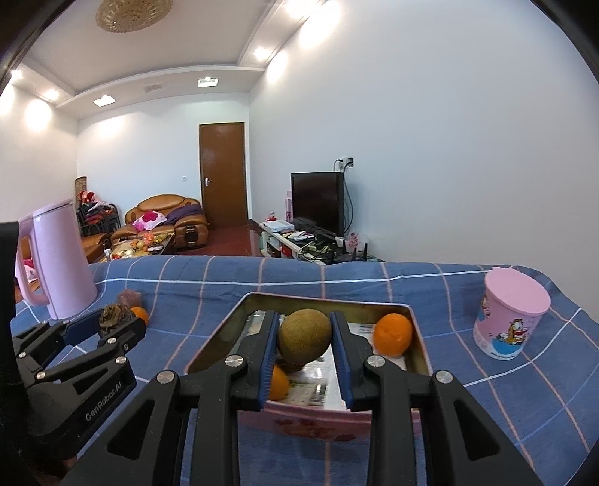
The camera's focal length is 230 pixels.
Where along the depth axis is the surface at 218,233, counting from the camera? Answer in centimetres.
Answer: The camera is 401.2 centimetres from the surface at 218,233.
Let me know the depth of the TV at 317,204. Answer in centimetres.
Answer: Roughly 177.8 centimetres.
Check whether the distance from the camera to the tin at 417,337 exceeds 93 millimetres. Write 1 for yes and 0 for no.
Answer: 1
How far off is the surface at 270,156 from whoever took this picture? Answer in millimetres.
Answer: Maybe 3061 millimetres.
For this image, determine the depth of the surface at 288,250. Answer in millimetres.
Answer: That's 1969 millimetres.
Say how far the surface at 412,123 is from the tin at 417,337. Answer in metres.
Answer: About 1.238 metres apart.
